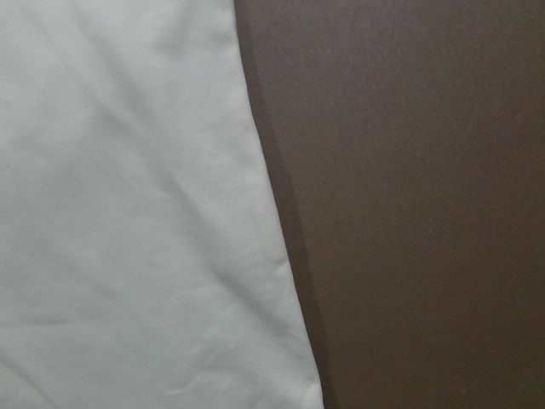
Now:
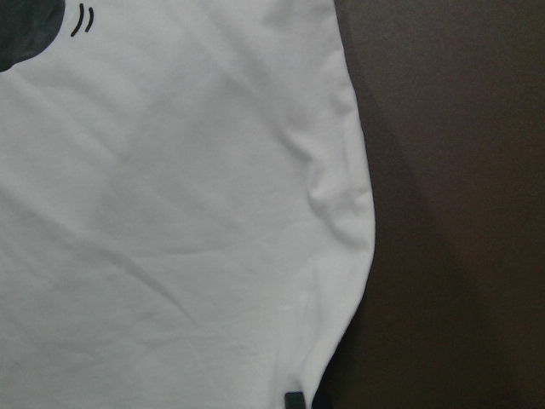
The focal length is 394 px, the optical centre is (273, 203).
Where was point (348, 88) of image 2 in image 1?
[253, 132]
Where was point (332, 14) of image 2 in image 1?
[235, 45]
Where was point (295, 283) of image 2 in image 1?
[183, 363]
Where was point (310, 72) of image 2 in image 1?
[206, 109]
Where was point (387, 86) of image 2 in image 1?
[293, 130]
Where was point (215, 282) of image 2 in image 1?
[85, 361]
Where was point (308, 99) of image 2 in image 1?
[203, 141]
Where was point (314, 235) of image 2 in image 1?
[207, 304]
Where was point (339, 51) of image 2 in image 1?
[242, 88]
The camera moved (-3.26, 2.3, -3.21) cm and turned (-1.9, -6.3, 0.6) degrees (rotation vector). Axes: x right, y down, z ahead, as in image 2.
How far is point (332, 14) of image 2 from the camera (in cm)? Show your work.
In image 1: (235, 45)
Lens distortion: small
With the camera's turn undone = (235, 45) rotated by (1.9, 6.3, -0.6) degrees = (276, 31)
Parallax in x = 276 - 332 = -56 px
Pixels from centre = 276 - 273 = 3 px
Depth = (focal length * move right - pixels from centre * move ahead) / parallax = (394 * (-3.26) - 3 * (-3.21)) / (-56) = (-1284.44 - (-9.63)) / (-56) = -1274.81 / (-56) = 22.8 cm
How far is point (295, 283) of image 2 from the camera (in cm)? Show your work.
In image 1: (183, 363)
Lens distortion: small
With the camera's turn undone = (183, 363) rotated by (1.9, 6.3, -0.6) degrees = (230, 346)
Parallax in x = 230 - 295 = -65 px
Pixels from centre = 230 - 273 = -43 px
Depth = (focal length * move right - pixels from centre * move ahead) / parallax = (394 * (-3.26) - (-43) * (-3.21)) / (-65) = (-1284.44 - 138.03) / (-65) = -1422.47 / (-65) = 21.9 cm
